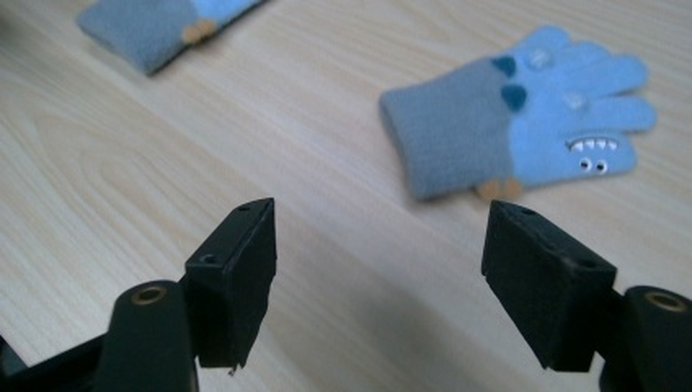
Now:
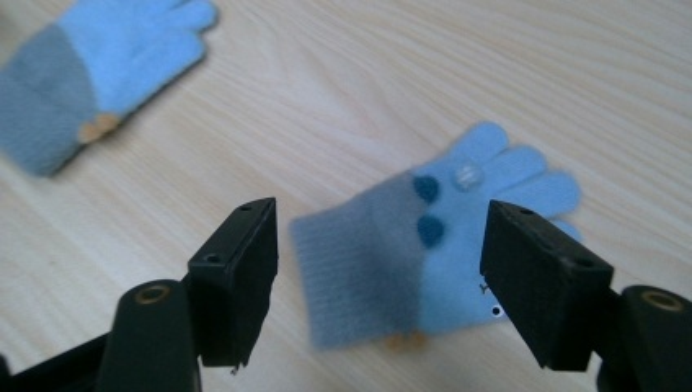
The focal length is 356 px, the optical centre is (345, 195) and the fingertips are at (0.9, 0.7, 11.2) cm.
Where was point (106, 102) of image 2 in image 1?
[205, 11]
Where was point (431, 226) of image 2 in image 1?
[514, 92]
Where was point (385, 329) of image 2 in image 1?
[483, 172]
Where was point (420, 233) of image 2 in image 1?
[504, 99]
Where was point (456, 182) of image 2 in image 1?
[530, 63]
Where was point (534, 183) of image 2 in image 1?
[602, 64]
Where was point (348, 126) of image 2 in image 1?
[420, 34]
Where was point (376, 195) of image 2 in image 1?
[458, 74]
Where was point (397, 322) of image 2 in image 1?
[493, 167]
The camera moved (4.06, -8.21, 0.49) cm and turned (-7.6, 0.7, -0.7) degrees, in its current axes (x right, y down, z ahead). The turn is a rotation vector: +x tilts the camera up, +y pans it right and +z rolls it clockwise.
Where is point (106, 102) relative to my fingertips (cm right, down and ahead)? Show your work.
Match in image 1: (205, 11)
Lens distortion: small
Corrected for the turn = (205, 11) rotated by (7.6, -0.7, 0.7) degrees = (191, -57)
Shift in y = -57 − 102 = -159 px
Pixels from centre = -57 − 195 = -252 px
Depth = (focal length × move down − pixels from centre × move ahead) ÷ shift = (356 × (-8.21) − (-252) × 0.49) ÷ (-159) = (-2922.76 − (-123.48)) ÷ (-159) = -2799.28 ÷ (-159) = 17.6 cm
Right of the camera = (x − centre x) × depth ÷ focal length = (106 − 345) × 17.6 ÷ 356 = -11.8 cm
Down from the camera = (y − centre y) × depth ÷ focal length = (102 − 195) × 17.6 ÷ 356 = -4.6 cm
Offset = (right, down, depth) − fingertips = (-11.8, -4.6, 17.6) − (0.9, 0.7, 11.2) = (-12.7, -5.3, 6.4) cm
Would the fingertips close on that exact spot? no
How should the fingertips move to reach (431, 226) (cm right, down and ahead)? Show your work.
Match in image 1: (514, 92)
Lens distortion: small
Corrected for the turn = (514, 92) rotated by (7.6, -0.7, 0.7) degrees = (518, 41)
Shift in y = 41 − 226 = -185 px
Pixels from centre = 41 − 195 = -154 px
Depth = (focal length × move down − pixels from centre × move ahead) ÷ shift = (356 × (-8.21) − (-154) × 0.49) ÷ (-185) = (-2922.76 − (-75.46)) ÷ (-185) = -2847.3 ÷ (-185) = 15.4 cm
Right of the camera = (x − centre x) × depth ÷ focal length = (431 − 345) × 15.4 ÷ 356 = 3.7 cm
Down from the camera = (y − centre y) × depth ÷ focal length = (226 − 195) × 15.4 ÷ 356 = 1.3 cm
Offset = (right, down, depth) − fingertips = (3.7, 1.3, 15.4) − (0.9, 0.7, 11.2) = (2.8, 0.6, 4.2) cm
Would the fingertips close on that exact spot? no
